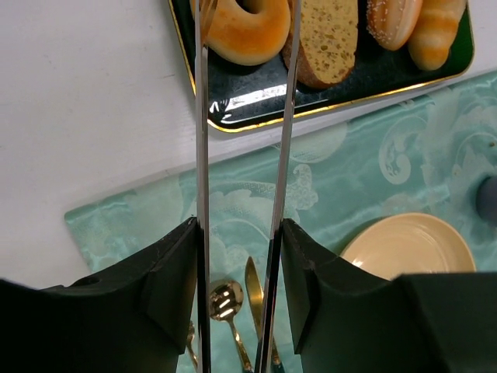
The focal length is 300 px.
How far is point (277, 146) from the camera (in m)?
0.296
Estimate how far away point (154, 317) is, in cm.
8.1
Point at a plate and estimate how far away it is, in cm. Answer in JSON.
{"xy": [406, 242], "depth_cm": 34.0}
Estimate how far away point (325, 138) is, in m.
0.307
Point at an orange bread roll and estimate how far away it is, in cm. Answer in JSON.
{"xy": [245, 38], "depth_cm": 25.1}
